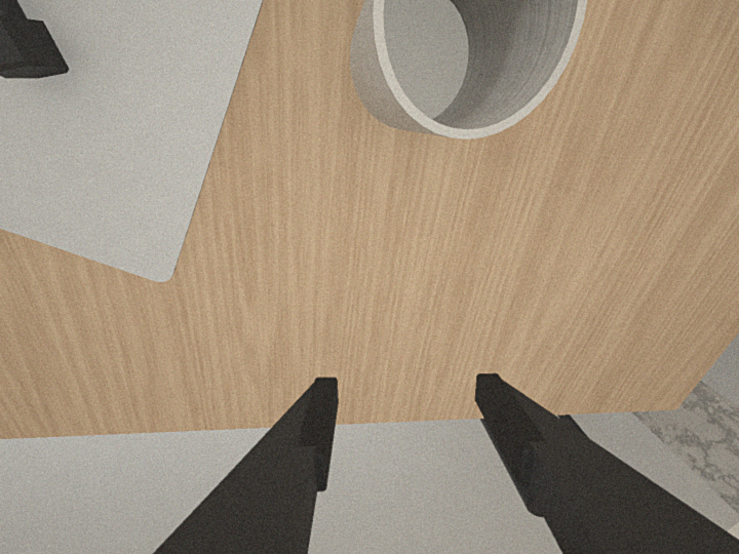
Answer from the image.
Operator: Give the distance from the end effector fingertips to the mug.
Robot: 6.6 in.
Operator: What is the projected distance from the fingertips to the surface at [47, 4] along the approach direction?
Robot: 3.3 in.
Operator: Would you say the surface at [628, 387] is less than 30 in from the gripper's fingertips? Yes or no?
Robot: Yes.
Operator: my fingertips and the surface at [397, 199]: how far apart?
Robot: 5.4 in.
Operator: Determine the vertical component, in the gripper camera image, of the surface at [47, 4]'s offset from the gripper's pointing line.
Robot: Up: 5.3 in.
Operator: What lateral offset separates the surface at [47, 4] from the gripper's fingertips?
Robot: Left: 5.9 in.
